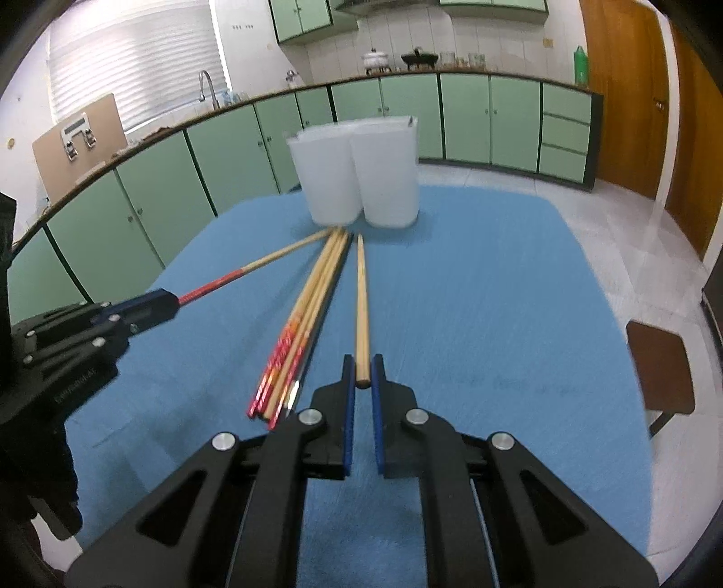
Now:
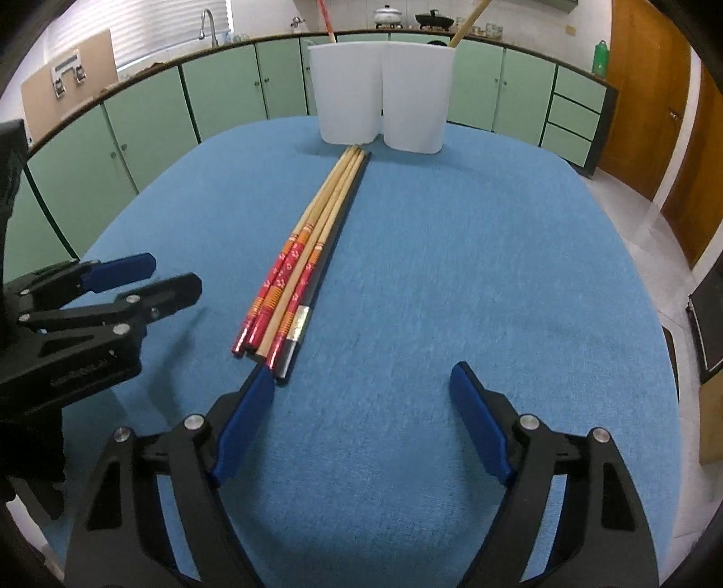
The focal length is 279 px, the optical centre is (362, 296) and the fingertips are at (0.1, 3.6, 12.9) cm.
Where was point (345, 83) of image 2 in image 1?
[323, 173]
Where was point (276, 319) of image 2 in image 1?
[276, 392]
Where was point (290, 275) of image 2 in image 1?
[285, 359]
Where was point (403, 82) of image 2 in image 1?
[371, 167]
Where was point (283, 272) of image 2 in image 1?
[280, 357]
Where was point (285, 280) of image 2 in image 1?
[281, 362]
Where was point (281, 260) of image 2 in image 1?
[279, 346]
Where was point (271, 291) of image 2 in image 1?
[272, 371]
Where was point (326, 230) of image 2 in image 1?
[312, 318]
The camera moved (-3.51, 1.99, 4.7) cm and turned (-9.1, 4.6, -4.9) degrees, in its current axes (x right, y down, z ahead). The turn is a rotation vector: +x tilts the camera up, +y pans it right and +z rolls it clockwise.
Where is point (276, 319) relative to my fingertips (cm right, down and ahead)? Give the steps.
Same point in image 1: (276, 392)
Lens distortion: too large to triangulate
Depth ~ 13.2 cm
Right of the camera = (x - centre x) * depth / focal length = (276 - 362) * 13.2 / 279 = -4.1 cm
Down from the camera = (y - centre y) * depth / focal length = (319 - 296) * 13.2 / 279 = 1.1 cm
From the fingertips = (right, down, depth) - fingertips = (-4.1, 1.1, 13.2) - (0.1, 3.6, 12.9) = (-4.2, -2.5, 0.3) cm
Is that point where the fingertips would close? no
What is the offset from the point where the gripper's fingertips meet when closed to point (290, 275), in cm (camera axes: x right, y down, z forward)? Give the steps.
Same point in image 1: (285, 359)
Lens distortion: too large to triangulate
Depth ~ 14.9 cm
Right of the camera ~ -4.0 cm
Down from the camera ~ -1.1 cm
From the fingertips = (right, down, depth) - fingertips = (-4.0, -1.1, 14.9) - (0.1, 3.6, 12.9) = (-4.1, -4.7, 2.0) cm
Is that point where the fingertips would close? no
